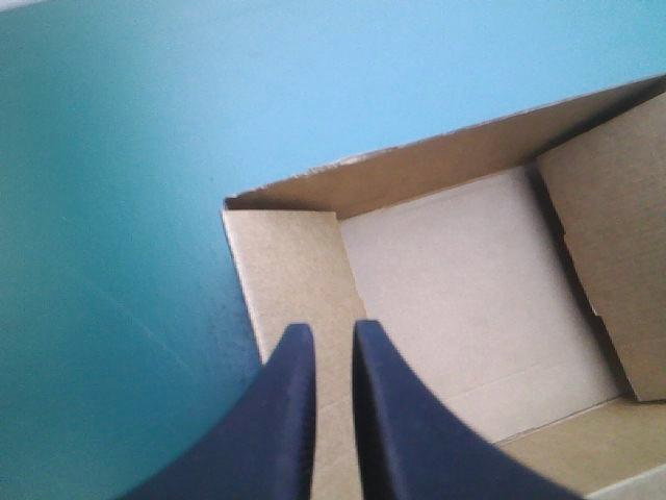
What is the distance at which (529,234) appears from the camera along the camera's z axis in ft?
1.29

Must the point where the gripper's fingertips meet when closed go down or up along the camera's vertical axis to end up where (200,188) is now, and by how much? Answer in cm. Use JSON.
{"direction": "up", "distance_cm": 5.9}

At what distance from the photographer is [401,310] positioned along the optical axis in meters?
0.37

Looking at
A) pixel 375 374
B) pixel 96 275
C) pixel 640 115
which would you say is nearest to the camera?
pixel 375 374

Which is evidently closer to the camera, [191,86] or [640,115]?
[640,115]

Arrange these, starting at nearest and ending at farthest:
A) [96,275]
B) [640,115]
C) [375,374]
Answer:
[375,374]
[640,115]
[96,275]

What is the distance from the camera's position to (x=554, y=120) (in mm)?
284

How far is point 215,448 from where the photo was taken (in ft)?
0.23

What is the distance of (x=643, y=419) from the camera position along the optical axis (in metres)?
0.31

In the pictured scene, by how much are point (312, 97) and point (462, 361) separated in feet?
0.75

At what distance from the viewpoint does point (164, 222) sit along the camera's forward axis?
375mm

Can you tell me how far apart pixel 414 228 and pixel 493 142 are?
11.2 cm

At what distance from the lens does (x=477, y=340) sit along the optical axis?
1.211ft

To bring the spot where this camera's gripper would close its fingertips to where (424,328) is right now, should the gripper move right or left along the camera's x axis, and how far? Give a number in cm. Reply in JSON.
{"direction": "right", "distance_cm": 6.7}

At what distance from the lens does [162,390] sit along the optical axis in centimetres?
34.7

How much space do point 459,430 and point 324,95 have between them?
0.36 metres

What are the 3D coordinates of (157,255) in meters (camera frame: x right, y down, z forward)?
(-0.122, 0.022, 0.369)

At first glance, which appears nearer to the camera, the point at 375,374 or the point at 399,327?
the point at 375,374

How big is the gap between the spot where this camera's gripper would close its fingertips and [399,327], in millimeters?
256

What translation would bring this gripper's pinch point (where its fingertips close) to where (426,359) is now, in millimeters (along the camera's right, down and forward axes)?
(67, 64, 243)

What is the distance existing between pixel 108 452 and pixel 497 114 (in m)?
0.37

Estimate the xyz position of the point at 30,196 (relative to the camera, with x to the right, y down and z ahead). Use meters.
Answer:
(-0.214, -0.020, 0.373)

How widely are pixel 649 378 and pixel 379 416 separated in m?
0.33

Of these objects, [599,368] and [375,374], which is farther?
[599,368]

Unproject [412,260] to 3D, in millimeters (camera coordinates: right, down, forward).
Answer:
(62, 27, 381)

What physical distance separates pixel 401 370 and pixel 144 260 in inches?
12.24

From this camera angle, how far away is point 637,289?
32.2cm
